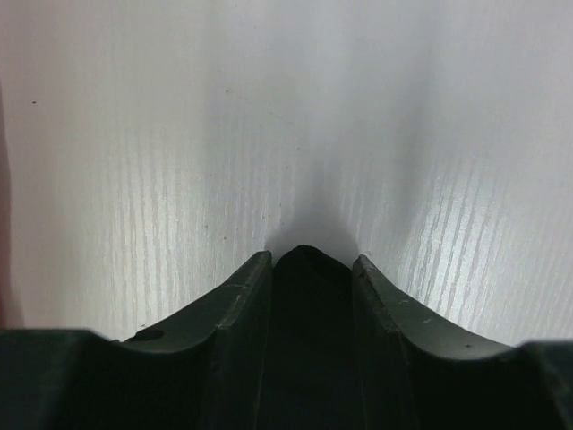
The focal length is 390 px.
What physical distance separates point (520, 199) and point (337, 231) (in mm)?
69

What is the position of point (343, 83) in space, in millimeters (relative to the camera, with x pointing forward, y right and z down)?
(133, 20, -45)

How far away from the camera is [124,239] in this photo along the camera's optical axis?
15.3cm

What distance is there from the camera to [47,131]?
0.477 ft

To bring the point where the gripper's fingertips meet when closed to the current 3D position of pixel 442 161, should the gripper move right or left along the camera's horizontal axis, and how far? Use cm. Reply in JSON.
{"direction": "right", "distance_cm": 4.7}

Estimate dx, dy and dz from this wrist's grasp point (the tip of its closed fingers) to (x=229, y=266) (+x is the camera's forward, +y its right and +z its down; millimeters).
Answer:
(3, -31, 1)

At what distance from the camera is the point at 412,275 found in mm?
147

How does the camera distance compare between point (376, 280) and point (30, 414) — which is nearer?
point (30, 414)

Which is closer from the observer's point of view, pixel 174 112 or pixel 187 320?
pixel 187 320

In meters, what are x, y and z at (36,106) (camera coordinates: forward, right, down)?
(0.143, -0.090, -0.039)

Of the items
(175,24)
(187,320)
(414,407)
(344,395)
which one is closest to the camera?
(414,407)

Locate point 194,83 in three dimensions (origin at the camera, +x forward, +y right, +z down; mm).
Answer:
(137, -32, -46)

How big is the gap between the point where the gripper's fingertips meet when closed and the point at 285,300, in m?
0.016

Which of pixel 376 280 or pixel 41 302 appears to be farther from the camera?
pixel 41 302

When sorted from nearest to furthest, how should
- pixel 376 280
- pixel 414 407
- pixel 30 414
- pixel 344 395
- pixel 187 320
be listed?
pixel 30 414 < pixel 414 407 < pixel 187 320 < pixel 376 280 < pixel 344 395

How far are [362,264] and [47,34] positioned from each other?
0.134 meters

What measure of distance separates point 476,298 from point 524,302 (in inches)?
0.75

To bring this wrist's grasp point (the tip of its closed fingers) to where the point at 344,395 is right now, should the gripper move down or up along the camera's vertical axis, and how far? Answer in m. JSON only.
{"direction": "down", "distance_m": 0.053}

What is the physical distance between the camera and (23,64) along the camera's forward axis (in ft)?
0.460

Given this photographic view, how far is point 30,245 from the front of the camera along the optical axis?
15.7 centimetres

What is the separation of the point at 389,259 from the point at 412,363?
0.092m

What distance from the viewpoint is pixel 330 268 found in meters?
0.146

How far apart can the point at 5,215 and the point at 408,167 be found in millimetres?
154

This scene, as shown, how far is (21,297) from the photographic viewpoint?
16.2 centimetres

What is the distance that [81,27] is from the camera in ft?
0.445

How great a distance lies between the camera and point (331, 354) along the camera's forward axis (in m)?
0.149

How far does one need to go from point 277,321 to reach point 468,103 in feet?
0.345
